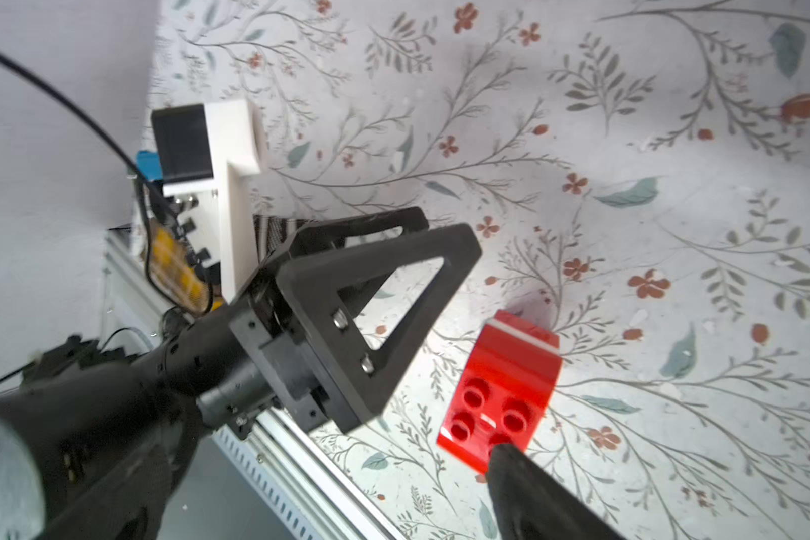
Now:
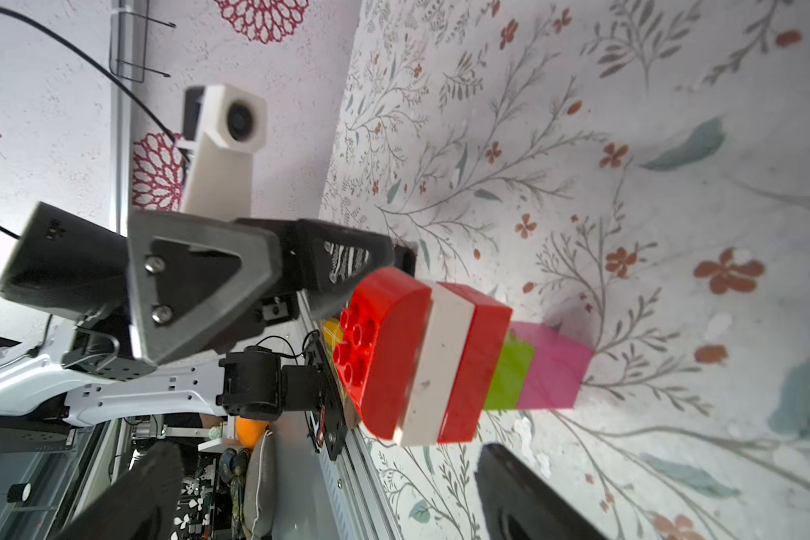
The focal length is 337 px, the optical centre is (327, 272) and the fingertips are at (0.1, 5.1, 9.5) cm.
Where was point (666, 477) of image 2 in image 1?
[597, 407]
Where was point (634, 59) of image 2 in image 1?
[597, 105]
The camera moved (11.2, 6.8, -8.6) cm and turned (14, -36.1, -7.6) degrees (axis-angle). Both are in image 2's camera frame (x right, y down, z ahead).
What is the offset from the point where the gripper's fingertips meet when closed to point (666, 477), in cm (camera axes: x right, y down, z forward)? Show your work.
Match in image 1: (597, 407)
Lens distortion: small
With the camera's turn undone = (597, 407) rotated by (-14, 36.1, 7.6) degrees = (1995, 1292)
Shift in x = 1995 - 666 = 1329 px
Pixels from centre = 1995 - 327 = 1668 px
Depth = (focal length * move right - pixels from centre * move ahead) / shift = (337 * 11.2 - 1668 * (-8.6)) / 1329 = (3774.4 - (-14344.8)) / 1329 = 18119.2 / 1329 = 13.6 cm
Right of the camera: about 13.7 cm
Down from the camera: about 7.7 cm
Offset = (right, down, depth) - fingertips = (13.7, 7.7, 13.6) - (0.1, 5.1, 9.5) = (13.6, 2.6, 4.1) cm
Between the fingers? no
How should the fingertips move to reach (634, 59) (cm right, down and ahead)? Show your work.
Match in image 1: (597, 105)
Lens distortion: small
With the camera's turn undone = (597, 105) rotated by (-14, 36.1, 7.6) degrees = (1443, 124)
Shift in x = 1443 - 634 = 809 px
Pixels from centre = 1443 - 327 = 1116 px
Depth = (focal length * move right - pixels from centre * move ahead) / shift = (337 * 11.2 - 1116 * (-8.6)) / 809 = (3774.4 - (-9597.6)) / 809 = 13372 / 809 = 16.5 cm
Right of the camera: about 15.1 cm
Down from the camera: about -9.7 cm
Offset = (right, down, depth) - fingertips = (15.1, -9.7, 16.5) - (0.1, 5.1, 9.5) = (15.0, -14.8, 7.0) cm
Between the fingers? no
